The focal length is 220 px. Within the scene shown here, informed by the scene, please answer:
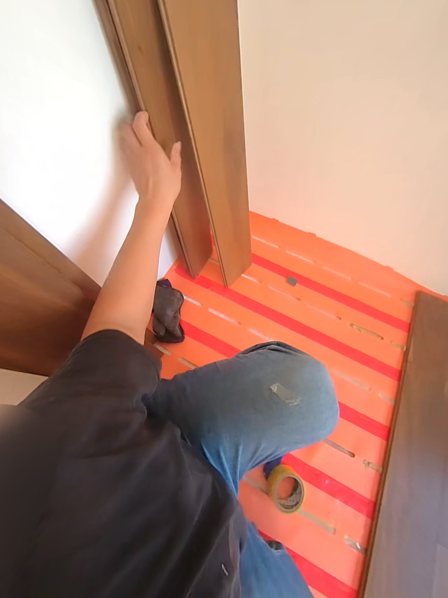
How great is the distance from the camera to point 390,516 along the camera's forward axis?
624mm

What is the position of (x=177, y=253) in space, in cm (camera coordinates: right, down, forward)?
(-18.3, -18.0, 86.5)

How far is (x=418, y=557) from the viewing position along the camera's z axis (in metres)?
0.593

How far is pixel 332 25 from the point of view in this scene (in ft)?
1.910

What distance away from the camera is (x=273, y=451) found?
311 millimetres

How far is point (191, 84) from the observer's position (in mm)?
393

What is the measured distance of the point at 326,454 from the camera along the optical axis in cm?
69.7

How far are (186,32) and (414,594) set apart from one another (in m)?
1.329

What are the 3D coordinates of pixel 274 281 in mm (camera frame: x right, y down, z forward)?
(210, -73, 907)

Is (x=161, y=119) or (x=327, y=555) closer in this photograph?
(x=161, y=119)

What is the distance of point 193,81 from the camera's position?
0.393 meters

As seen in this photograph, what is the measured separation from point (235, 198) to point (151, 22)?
353 millimetres

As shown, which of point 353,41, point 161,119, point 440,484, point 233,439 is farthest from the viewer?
point 440,484

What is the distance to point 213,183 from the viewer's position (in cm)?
54.7

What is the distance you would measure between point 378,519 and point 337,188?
1071 millimetres

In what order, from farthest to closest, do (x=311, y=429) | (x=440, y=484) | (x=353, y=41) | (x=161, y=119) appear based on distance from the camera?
(x=440, y=484)
(x=353, y=41)
(x=161, y=119)
(x=311, y=429)

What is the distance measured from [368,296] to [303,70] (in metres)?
0.842

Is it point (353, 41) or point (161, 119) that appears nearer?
point (161, 119)

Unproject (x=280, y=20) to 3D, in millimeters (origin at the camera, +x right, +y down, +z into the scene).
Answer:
(159, -781, 614)

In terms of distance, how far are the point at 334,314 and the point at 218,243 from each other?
53.3 centimetres

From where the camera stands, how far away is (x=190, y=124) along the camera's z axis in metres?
0.431

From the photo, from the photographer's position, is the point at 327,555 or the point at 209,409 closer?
the point at 209,409

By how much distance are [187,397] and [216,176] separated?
1.648 feet
